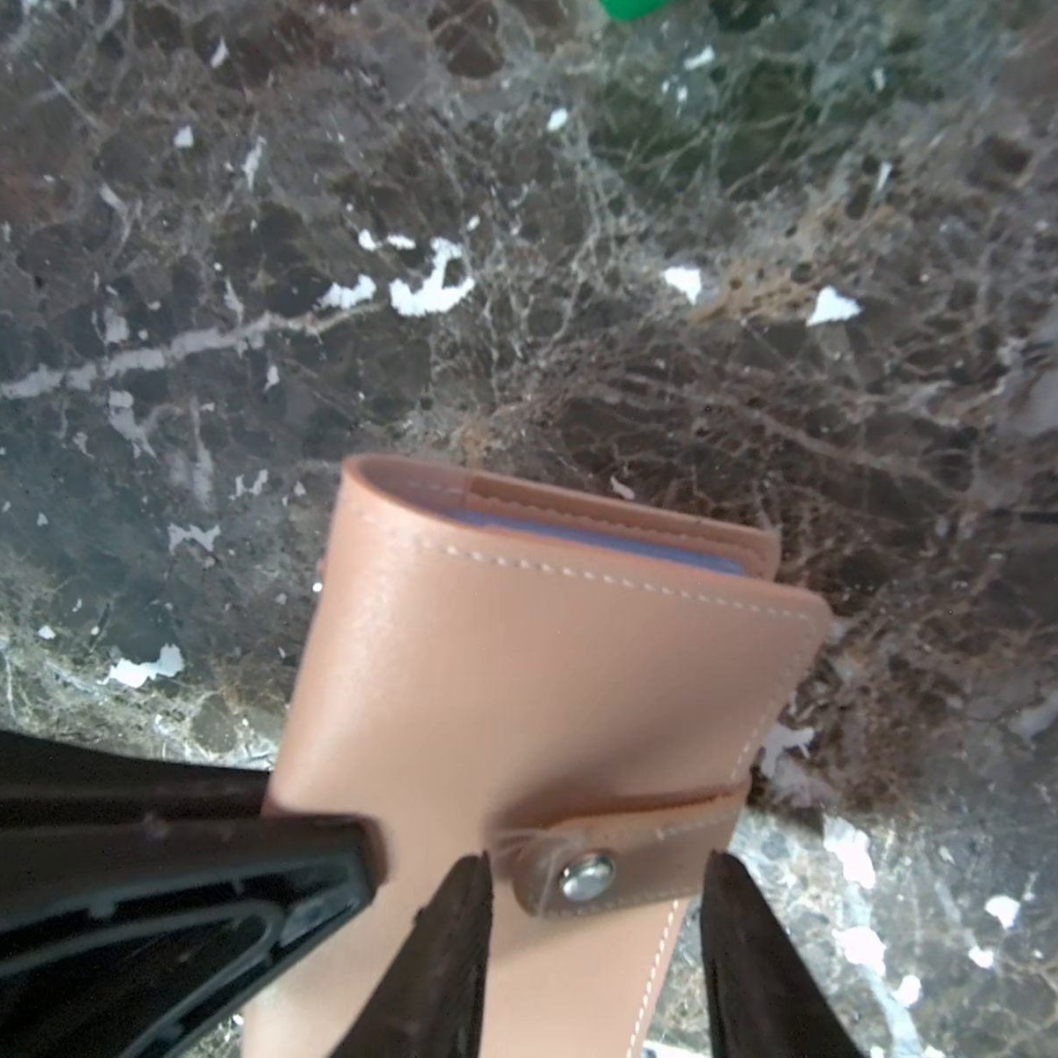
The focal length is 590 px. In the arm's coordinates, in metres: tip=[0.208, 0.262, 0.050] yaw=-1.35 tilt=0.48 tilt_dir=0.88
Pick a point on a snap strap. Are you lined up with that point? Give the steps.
Snap strap: pixel (623, 868)
Where the gripper would land: (593, 883)
Offset right in the image ≈ 0.005 m
Offset up in the image ≈ 0.003 m
Image right, in the arm's axes = (cos(yaw), sin(yaw)) = (cos(-1.35), sin(-1.35)) = (0.219, -0.976)
Image up, in the arm's axes = (-sin(yaw), cos(yaw)) = (0.976, 0.219)
Move = offset right · image right + offset up · image up = 0.005 · (0.219, -0.976) + 0.003 · (0.976, 0.219) = (0.004, -0.004) m
New position = tip + move = (0.208, 0.262) + (0.004, -0.004) = (0.212, 0.258) m
Distance to move = √(0.004² + (-0.004)²) = 0.006 m
Lined up (within 0.02 m)? 0.006 < 0.02, so yes
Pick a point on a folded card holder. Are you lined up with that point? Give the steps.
Folded card holder: pixel (540, 659)
Where the gripper would land: (593, 883)
Offset right in the image ≈ -0.005 m
Offset up in the image ≈ 0.036 m
Image right, in the arm's axes = (cos(yaw), sin(yaw)) = (cos(-1.35), sin(-1.35)) = (0.219, -0.976)
Image up, in the arm's axes = (-sin(yaw), cos(yaw)) = (0.976, 0.219)
Move = offset right · image right + offset up · image up = -0.005 · (0.219, -0.976) + 0.036 · (0.976, 0.219) = (0.034, 0.013) m
New position = tip + move = (0.208, 0.262) + (0.034, 0.013) = (0.242, 0.275) m
Distance to move = √(0.034² + 0.013²) = 0.036 m
Lined up (within 0.02 m)? 0.036 ≥ 0.02, so no
